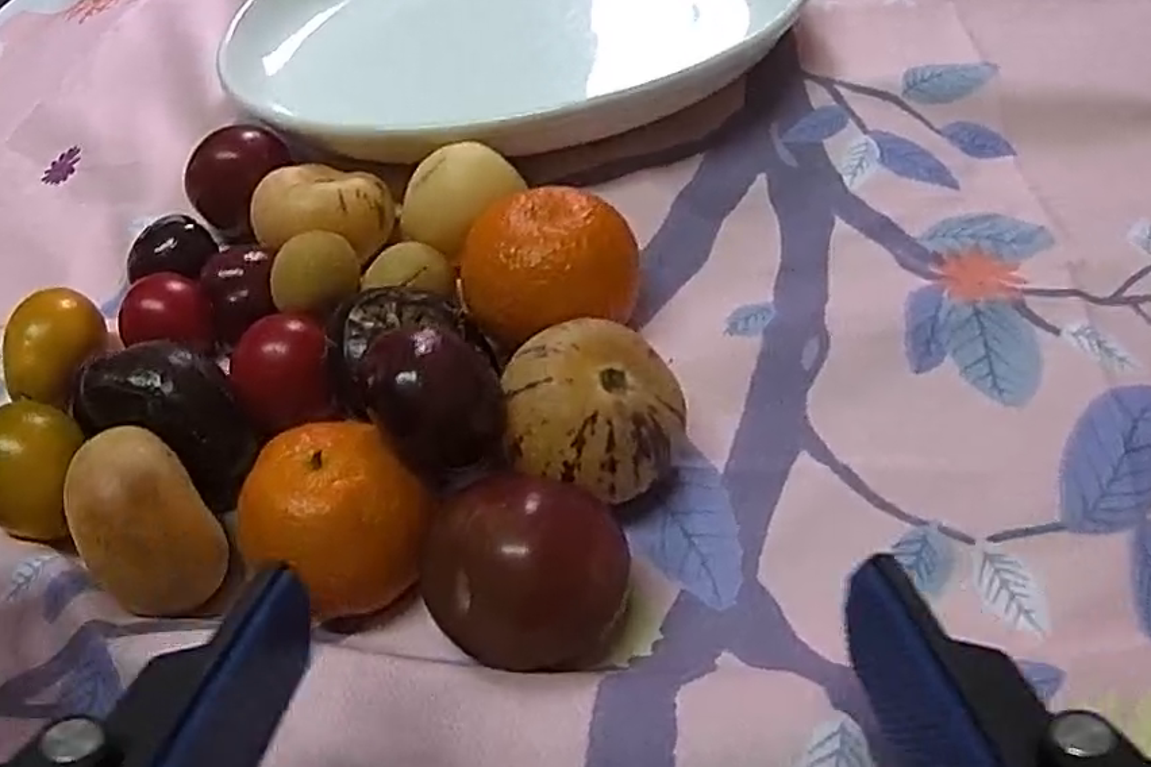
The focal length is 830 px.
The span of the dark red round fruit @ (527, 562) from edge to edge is 1.6 inches.
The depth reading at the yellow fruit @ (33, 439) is 7.4 inches.
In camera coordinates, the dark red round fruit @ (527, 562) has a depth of 5.8 inches.
